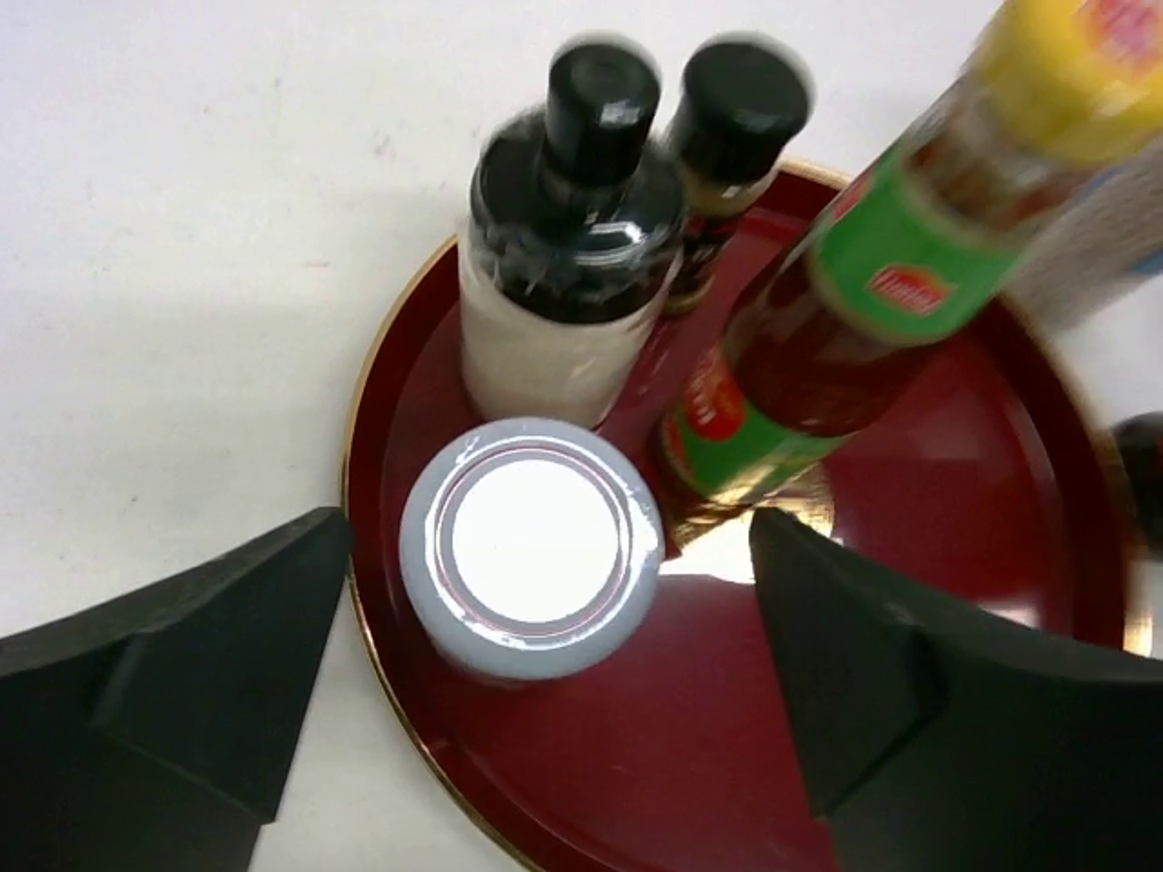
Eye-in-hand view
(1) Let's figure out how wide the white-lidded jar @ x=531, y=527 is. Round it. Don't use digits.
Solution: Six centimetres.
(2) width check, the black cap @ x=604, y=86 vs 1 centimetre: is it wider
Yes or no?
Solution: Yes.
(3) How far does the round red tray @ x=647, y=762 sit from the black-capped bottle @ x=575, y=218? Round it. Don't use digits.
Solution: Eighteen centimetres.
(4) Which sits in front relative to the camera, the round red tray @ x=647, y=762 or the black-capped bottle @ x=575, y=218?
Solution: The black-capped bottle.
